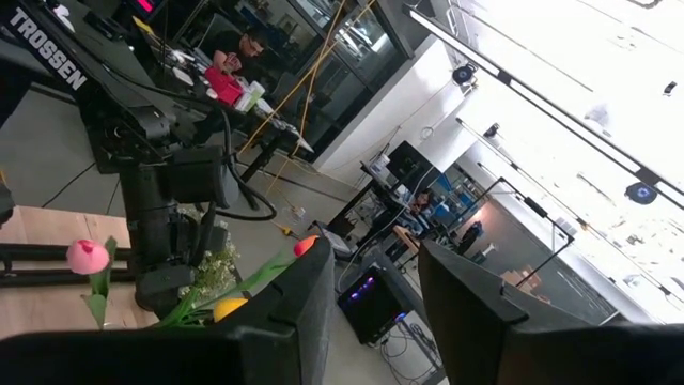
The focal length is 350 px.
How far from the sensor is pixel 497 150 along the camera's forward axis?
16.225ft

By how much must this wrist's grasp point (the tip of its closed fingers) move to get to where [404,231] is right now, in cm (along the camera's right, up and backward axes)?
(51.9, -35.5, -319.3)

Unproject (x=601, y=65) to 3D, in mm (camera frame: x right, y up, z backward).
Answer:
(2270, 1138, -3087)

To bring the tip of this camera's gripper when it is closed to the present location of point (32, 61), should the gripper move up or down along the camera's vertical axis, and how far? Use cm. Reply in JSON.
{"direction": "up", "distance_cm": 30.9}

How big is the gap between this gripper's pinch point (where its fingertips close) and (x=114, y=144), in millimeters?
385

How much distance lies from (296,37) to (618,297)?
4793 millimetres

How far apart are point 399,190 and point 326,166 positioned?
2.361 metres

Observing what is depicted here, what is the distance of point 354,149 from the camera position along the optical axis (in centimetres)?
562.0

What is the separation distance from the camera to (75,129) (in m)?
2.284

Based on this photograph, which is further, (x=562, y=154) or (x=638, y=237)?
(x=562, y=154)

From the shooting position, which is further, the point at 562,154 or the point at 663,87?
the point at 562,154

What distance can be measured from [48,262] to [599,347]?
0.789 meters

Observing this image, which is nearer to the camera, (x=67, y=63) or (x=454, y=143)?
(x=67, y=63)

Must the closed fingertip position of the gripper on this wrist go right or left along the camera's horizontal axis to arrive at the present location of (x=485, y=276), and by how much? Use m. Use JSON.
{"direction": "right", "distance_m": 0.020}

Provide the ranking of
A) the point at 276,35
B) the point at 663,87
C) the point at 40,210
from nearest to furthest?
the point at 40,210 → the point at 663,87 → the point at 276,35

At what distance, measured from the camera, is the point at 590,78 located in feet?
10.860

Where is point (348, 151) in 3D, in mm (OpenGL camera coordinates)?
(1, 661, -5610)

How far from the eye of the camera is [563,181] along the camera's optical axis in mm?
4501

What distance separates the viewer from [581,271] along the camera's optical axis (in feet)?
13.990

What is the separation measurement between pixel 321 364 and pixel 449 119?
5691 mm

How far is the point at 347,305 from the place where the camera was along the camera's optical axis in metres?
3.062

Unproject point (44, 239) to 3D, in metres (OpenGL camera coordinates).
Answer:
(-0.559, -0.086, -0.628)

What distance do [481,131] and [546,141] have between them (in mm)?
880

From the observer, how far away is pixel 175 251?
425mm

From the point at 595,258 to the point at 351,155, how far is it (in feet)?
11.861

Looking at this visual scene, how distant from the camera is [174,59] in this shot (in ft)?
7.273

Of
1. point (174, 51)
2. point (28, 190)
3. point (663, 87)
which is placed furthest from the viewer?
point (663, 87)
